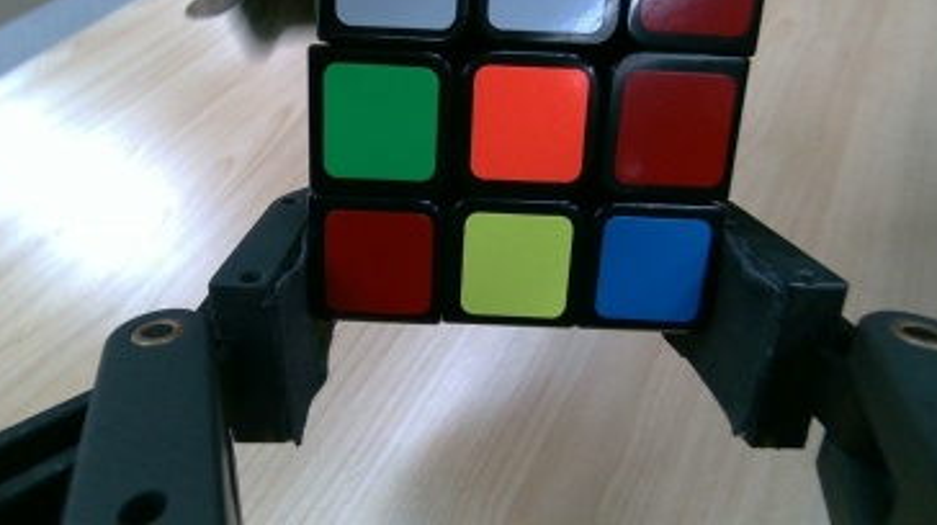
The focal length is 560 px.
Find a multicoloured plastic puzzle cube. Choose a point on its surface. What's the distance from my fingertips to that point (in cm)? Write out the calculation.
Where the fingertips would meet: pixel (489, 226), depth ~ 11.2 cm
Multicoloured plastic puzzle cube: pixel (541, 29), depth ~ 8.0 cm
Forward = object depth - fingertip depth = 8.0 - 11.2 = -3.2 cm
Right of the fingertips ~ 0.5 cm
Down from the fingertips ~ -2.9 cm
Total distance = sqrt(forward**2 + right**2 + down**2) = sqrt((-3.2)**2 + 0.5**2 + (-2.9)**2) = 4.3 cm
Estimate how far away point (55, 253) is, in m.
0.269
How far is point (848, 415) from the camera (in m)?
0.069
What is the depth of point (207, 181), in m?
0.291
